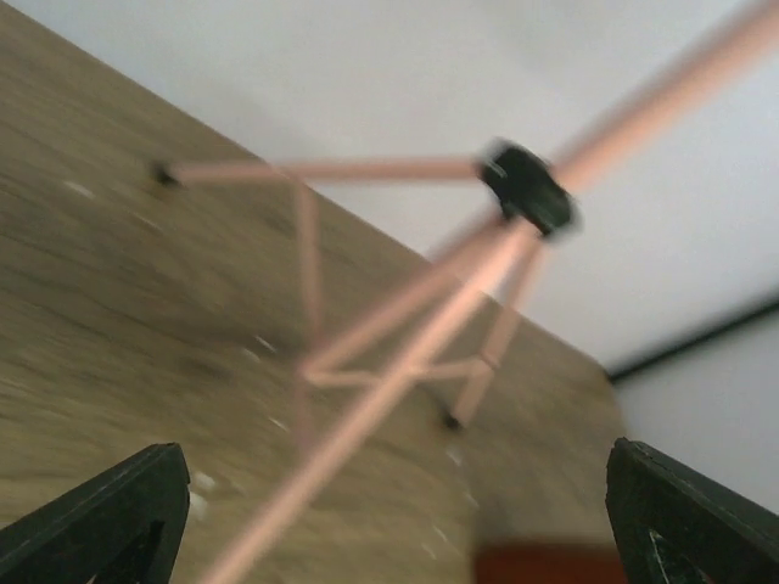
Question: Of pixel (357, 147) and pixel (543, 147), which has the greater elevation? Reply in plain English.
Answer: Pixel (543, 147) is higher.

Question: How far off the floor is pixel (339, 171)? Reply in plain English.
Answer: It's 164 mm up.

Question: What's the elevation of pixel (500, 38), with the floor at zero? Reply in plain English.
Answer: Its height is 261 mm.

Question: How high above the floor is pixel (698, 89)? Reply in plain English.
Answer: It's 337 mm up.

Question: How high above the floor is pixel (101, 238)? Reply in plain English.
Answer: Its height is 0 mm.

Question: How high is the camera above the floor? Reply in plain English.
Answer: The camera is at 316 mm.

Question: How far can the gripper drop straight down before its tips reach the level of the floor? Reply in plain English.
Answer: The tips are 247 mm up.

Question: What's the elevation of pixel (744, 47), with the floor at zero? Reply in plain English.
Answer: It's 357 mm up.

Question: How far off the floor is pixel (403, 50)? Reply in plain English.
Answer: It's 191 mm up.

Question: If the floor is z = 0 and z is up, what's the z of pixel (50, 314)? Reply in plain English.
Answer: Its height is 0 mm.

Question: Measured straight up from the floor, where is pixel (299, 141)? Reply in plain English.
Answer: Its height is 43 mm.

